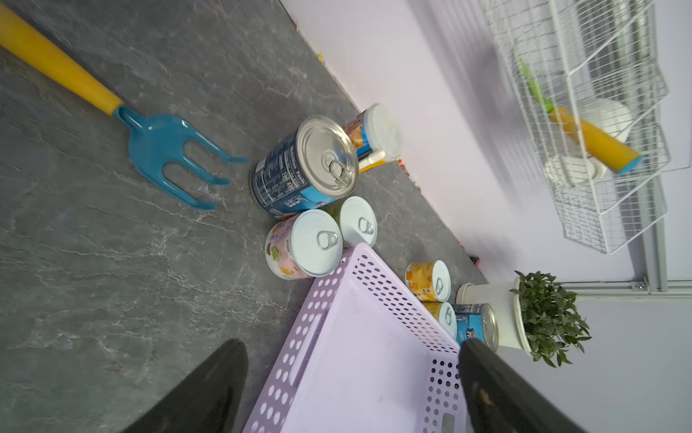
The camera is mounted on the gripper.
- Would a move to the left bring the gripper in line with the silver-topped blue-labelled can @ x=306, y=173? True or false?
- True
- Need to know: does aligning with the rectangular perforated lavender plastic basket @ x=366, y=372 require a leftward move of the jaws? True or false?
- False
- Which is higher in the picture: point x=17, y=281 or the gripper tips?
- Point x=17, y=281
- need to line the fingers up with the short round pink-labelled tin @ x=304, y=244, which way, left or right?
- Left
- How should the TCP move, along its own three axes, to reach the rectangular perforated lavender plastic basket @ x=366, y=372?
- Right 0.026 m, down 0.282 m, forward 0.166 m
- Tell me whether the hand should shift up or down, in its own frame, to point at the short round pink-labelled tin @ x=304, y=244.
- Down
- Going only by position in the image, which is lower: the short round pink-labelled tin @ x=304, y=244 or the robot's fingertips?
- The robot's fingertips
